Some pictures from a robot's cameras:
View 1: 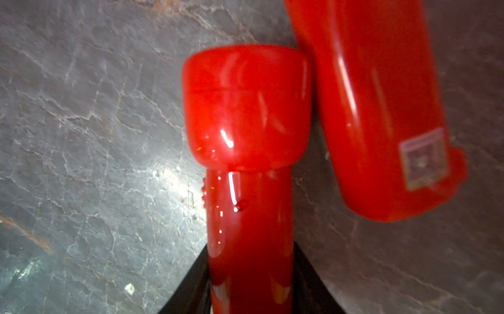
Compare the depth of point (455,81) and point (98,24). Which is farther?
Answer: point (98,24)
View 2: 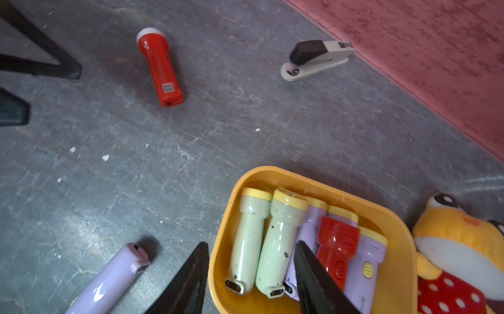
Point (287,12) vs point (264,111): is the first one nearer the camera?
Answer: nope
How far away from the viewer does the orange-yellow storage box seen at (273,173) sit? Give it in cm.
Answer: 23.4
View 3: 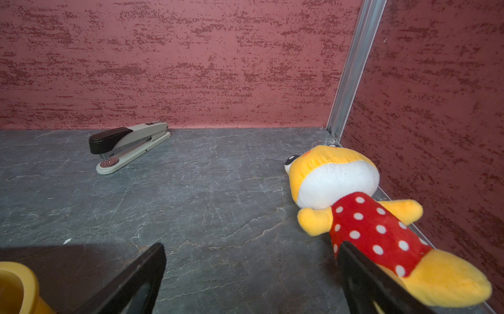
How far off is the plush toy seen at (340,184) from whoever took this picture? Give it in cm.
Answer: 20.8
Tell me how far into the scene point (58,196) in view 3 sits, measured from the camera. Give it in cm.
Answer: 26.7
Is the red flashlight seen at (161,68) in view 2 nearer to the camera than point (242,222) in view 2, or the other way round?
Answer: point (242,222) in view 2
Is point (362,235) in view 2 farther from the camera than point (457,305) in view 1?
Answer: yep
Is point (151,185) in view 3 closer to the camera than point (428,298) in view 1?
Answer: nope
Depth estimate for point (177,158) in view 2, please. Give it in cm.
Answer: 28.2
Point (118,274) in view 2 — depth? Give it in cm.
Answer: 20.4
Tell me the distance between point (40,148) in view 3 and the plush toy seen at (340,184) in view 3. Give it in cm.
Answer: 56.1
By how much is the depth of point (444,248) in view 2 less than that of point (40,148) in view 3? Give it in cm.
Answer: 12.3
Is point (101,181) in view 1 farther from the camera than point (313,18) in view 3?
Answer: nope
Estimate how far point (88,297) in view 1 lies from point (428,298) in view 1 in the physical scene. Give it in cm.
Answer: 20.7
